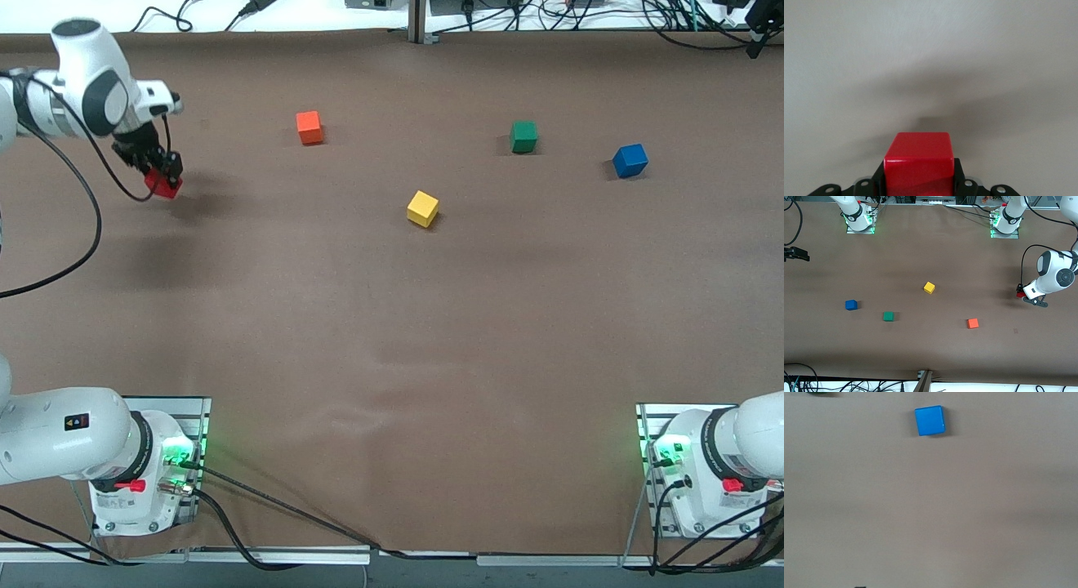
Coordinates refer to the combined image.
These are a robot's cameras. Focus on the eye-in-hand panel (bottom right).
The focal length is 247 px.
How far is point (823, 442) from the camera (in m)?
0.524
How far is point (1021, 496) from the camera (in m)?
0.564
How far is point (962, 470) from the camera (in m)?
0.543
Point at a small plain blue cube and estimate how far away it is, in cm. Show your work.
Pixel: (930, 420)
Endpoints: (916, 423), (945, 419)
Apparent span = sqrt((945 - 916)^2 + (423 - 419)^2) = 29 px
Real span: about 5.4 cm
Depth = focal length * real span / apparent span = 247 * 5.4 / 29 = 46.0 cm
